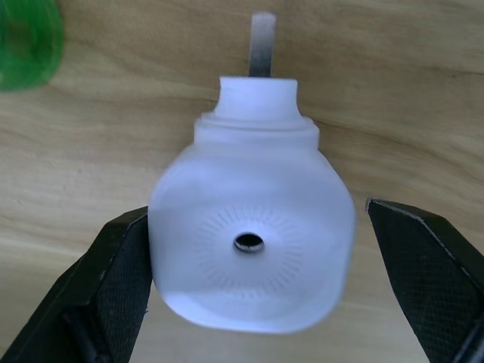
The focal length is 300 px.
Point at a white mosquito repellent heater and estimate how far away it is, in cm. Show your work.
Location: (252, 215)
Endpoints: (191, 145), (353, 238)
Size in pixels = sqrt((353 - 191)^2 + (238 - 145)^2) = 187 px
Physical size ≈ 5.2 cm
Distance from the camera = focal length * physical size / size in pixels = 300 * 5.2 / 187 = 8.3 cm
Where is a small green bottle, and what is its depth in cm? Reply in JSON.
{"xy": [31, 23], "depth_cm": 9.4}
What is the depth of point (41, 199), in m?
0.128
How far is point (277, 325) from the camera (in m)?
0.084
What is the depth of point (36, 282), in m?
0.144
